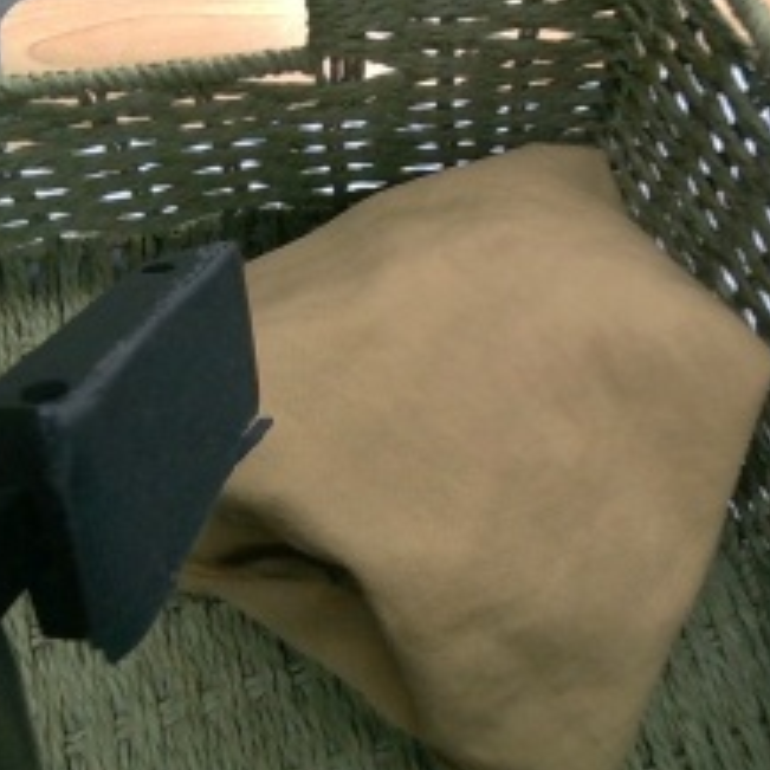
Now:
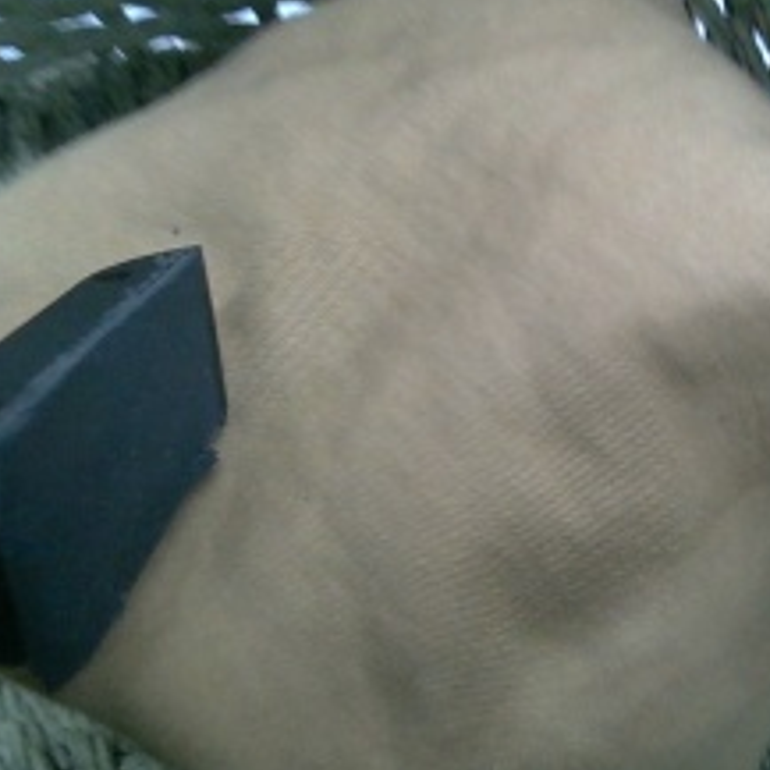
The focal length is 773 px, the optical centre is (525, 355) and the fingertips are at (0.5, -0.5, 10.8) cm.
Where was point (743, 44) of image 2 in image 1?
[659, 220]
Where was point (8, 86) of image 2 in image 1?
[164, 230]
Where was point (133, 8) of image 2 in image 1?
[255, 184]
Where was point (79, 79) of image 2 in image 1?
[210, 226]
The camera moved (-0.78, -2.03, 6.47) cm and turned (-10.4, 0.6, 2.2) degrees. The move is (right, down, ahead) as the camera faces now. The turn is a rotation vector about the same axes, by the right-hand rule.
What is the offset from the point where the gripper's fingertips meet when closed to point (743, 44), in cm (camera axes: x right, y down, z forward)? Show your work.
Same point in image 1: (659, 220)
Lens distortion: small
Corrected for the turn = (659, 220) rotated by (10.4, -0.6, -2.2) degrees = (649, 64)
Shift in x = 649 − 743 = -94 px
Pixels from centre = 649 − 525 = 124 px
Depth = (focal length × move right − pixels from centre × move ahead) / shift = (773 × (-0.78) − 124 × 6.47) / (-94) = (-602.94 − 802.28) / (-94) = -1405.22 / (-94) = 14.9 cm
Right of the camera = (x − centre x) × depth / focal length = (743 − 525) × 14.9 / 773 = 4.2 cm
Down from the camera = (y − centre y) × depth / focal length = (44 − 355) × 14.9 / 773 = -6.0 cm
Offset = (right, down, depth) − fingertips = (4.2, -6.0, 14.9) − (0.5, -0.5, 10.8) = (3.7, -5.5, 4.1) cm
Between the fingers? no
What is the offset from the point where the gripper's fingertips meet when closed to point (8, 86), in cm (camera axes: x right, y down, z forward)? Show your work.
Same point in image 1: (164, 230)
Lens distortion: small
Corrected for the turn = (164, 230) rotated by (10.4, -0.6, -2.2) degrees = (130, 94)
Shift in x = 130 − 8 = 122 px
Pixels from centre = 130 − 525 = -395 px
Depth = (focal length × move right − pixels from centre × move ahead) / shift = (773 × (-0.78) − (-395) × 6.47) / 122 = (-602.94 − (-2555.65)) / 122 = 1952.71 / 122 = 16.0 cm
Right of the camera ≈ -10.8 cm
Down from the camera ≈ -5.7 cm
Offset = (right, down, depth) − fingertips = (-10.8, -5.7, 16.0) − (0.5, -0.5, 10.8) = (-11.3, -5.2, 5.2) cm
Between the fingers? no
